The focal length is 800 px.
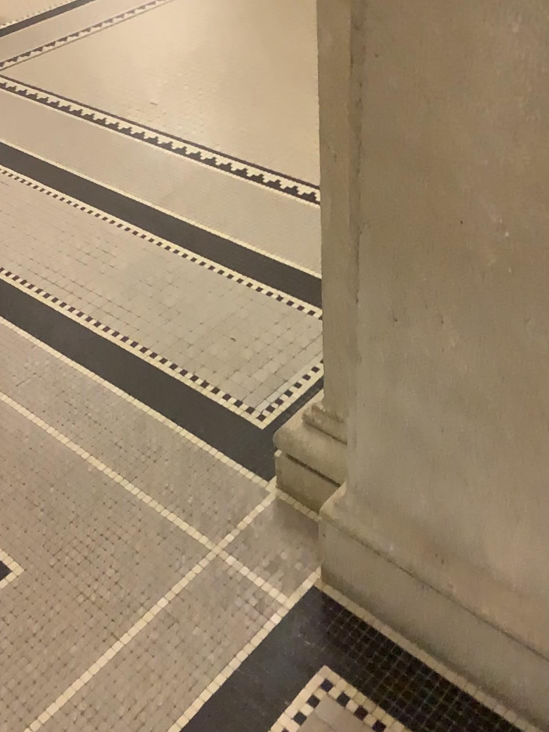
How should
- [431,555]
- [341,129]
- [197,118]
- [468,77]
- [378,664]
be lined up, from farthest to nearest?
[197,118]
[378,664]
[431,555]
[341,129]
[468,77]

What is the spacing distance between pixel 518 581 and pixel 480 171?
26.9 inches

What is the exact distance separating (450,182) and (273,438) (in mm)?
1050

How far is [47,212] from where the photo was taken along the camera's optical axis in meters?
2.83

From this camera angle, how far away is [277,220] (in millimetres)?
2687

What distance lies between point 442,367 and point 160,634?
0.82m

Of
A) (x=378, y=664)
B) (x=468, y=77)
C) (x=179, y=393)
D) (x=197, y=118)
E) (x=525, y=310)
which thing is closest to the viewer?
(x=468, y=77)

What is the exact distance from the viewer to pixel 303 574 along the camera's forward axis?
65.0 inches

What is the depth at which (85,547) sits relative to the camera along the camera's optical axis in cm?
173

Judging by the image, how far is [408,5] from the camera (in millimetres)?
850

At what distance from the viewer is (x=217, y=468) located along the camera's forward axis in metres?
1.89

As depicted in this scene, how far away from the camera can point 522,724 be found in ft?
4.63

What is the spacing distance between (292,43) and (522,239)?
3.34 m

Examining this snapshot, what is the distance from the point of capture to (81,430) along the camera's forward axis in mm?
2007

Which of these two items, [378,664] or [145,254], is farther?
[145,254]

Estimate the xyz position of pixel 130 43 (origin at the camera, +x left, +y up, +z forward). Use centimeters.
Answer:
(75, 168, 411)

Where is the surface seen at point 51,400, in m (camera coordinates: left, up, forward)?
(0.59, -0.09, 2.09)

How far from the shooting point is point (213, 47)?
397cm

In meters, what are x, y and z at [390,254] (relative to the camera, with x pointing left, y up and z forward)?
(-0.15, 0.15, 1.07)

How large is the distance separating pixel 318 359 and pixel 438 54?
4.16ft

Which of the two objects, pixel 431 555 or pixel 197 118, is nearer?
pixel 431 555

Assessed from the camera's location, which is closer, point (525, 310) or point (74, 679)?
point (525, 310)

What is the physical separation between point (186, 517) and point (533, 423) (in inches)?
36.6
